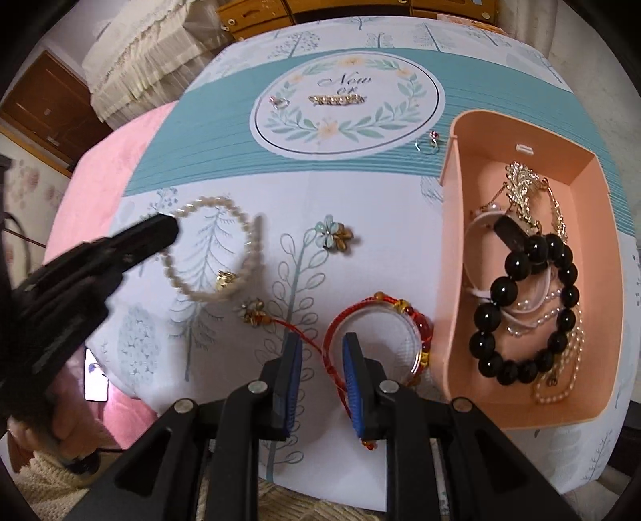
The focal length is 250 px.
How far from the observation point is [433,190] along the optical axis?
0.150 m

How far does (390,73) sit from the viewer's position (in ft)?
0.622

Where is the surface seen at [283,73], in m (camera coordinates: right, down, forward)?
(-0.049, -0.263, 0.234)

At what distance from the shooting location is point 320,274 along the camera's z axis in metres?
0.157

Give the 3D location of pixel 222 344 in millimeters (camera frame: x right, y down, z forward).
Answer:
(-73, 50, 165)

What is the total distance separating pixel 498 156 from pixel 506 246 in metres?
0.070

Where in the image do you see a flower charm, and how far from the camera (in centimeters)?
(335, 237), 15.6 centimeters

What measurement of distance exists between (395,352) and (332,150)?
0.156 m

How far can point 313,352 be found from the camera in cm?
14.7

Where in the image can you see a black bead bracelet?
[521, 313]

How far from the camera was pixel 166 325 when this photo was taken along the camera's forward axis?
0.606 feet

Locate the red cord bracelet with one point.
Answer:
(381, 333)

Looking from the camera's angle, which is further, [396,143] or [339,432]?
[396,143]

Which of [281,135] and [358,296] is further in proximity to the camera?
[281,135]

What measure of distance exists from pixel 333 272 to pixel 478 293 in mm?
88

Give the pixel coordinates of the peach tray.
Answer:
(451,241)

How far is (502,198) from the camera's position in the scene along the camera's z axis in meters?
0.131

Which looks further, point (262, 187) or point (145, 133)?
point (145, 133)

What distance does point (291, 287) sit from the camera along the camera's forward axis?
0.161 meters

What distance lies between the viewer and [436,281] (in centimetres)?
13.7

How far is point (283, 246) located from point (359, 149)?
0.098 m
